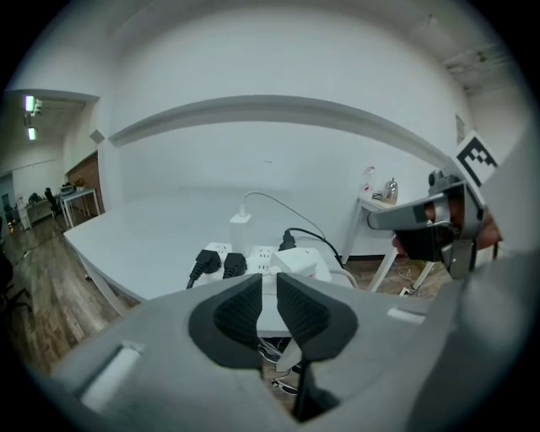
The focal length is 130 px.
Straight-line distance, the point at x=375, y=192 to the charger @ x=240, y=233: 140.0 centimeters.
The camera's distance to the point at x=332, y=182 is greater than its distance to the point at x=322, y=252 by 78.0 centimeters.
The z-distance from the camera to the charger @ x=240, y=233 is 20.2 centimeters.
Seen from the camera, the point at x=217, y=164 lies at a depth of 109.4 centimeters.
The estimated depth of the point at x=366, y=181 from the camera is 99.2 centimeters.
Of the point at x=218, y=145 and the point at x=219, y=237, the more remote from the camera is the point at x=218, y=145.
